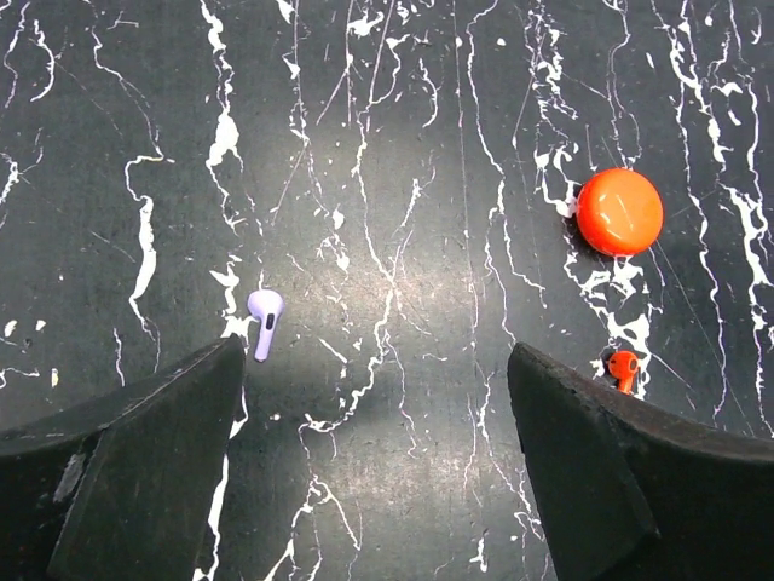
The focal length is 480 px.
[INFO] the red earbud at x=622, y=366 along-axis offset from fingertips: 0.054 meters
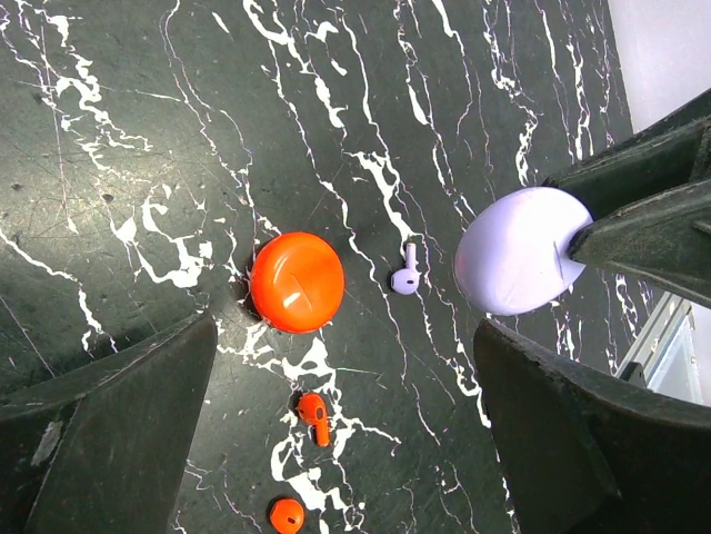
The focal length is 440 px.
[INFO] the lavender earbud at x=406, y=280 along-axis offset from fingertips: 0.083 meters
